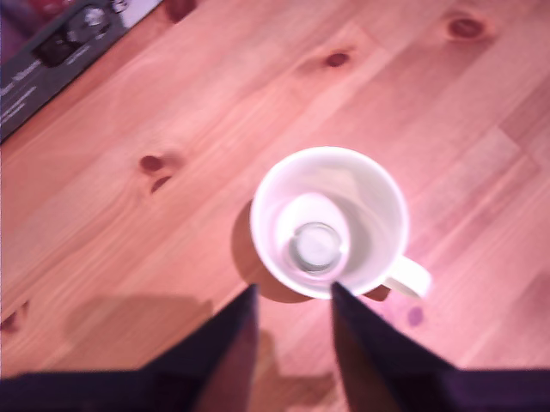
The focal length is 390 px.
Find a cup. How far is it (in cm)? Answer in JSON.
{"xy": [339, 173], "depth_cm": 23.1}
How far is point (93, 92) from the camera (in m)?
0.302
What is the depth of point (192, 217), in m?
0.284
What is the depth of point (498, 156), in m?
0.293
